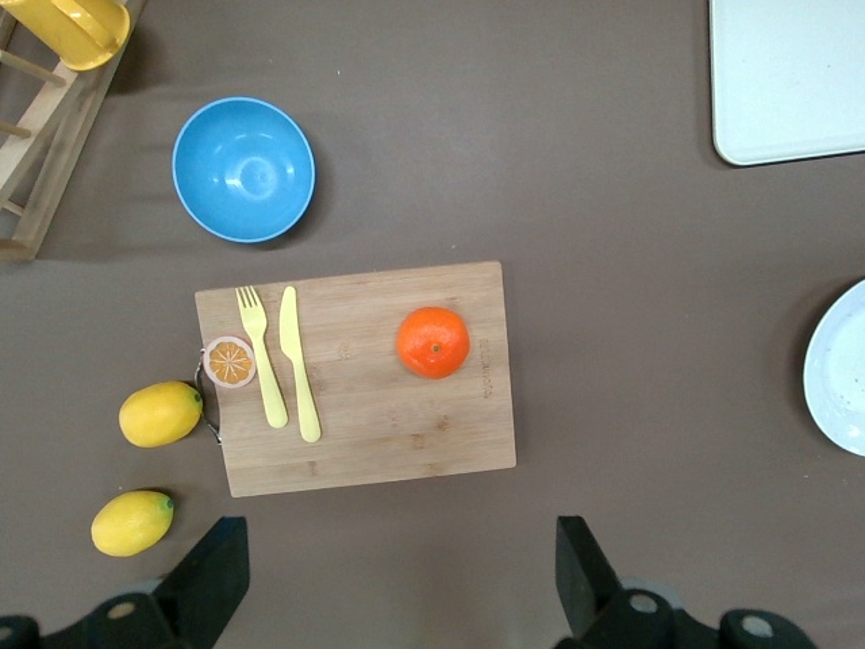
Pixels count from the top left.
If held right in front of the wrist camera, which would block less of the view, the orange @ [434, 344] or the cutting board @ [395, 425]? the orange
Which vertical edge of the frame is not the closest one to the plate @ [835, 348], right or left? left
